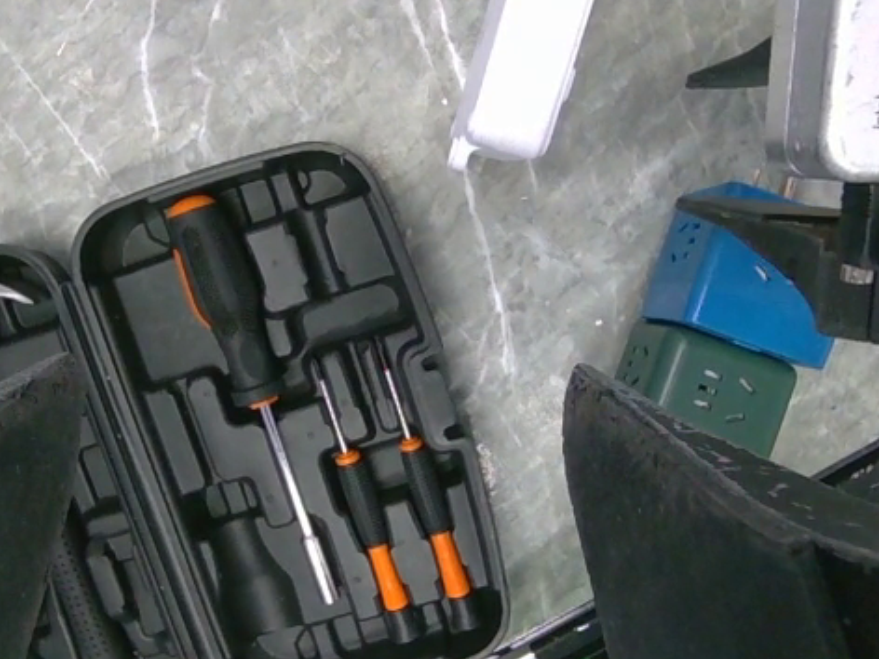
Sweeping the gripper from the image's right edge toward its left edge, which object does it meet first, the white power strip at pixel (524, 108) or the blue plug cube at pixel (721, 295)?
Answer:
The blue plug cube
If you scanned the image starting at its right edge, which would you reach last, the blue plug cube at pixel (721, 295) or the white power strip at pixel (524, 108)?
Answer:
The white power strip
